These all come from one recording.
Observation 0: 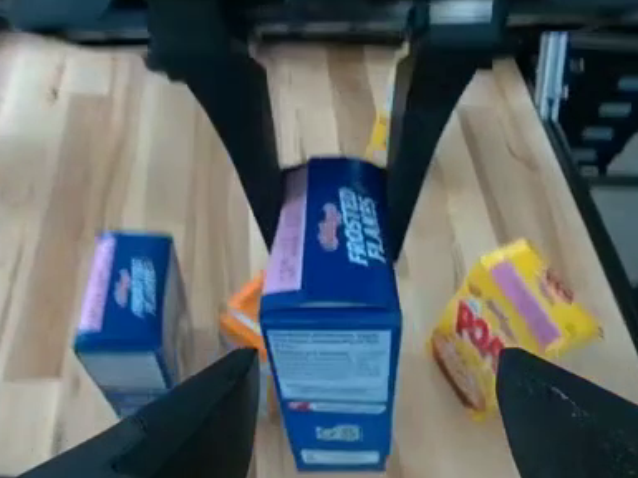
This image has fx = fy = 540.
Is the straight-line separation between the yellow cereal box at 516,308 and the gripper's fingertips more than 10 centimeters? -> yep
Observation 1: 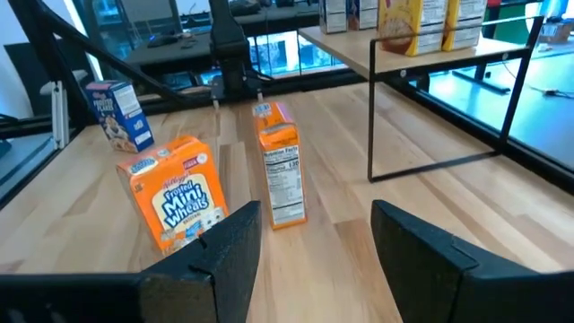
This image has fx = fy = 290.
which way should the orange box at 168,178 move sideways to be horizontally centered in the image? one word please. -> right
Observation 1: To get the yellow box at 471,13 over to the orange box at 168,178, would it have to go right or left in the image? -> left
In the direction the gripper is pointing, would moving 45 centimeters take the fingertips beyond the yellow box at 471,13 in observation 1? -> yep
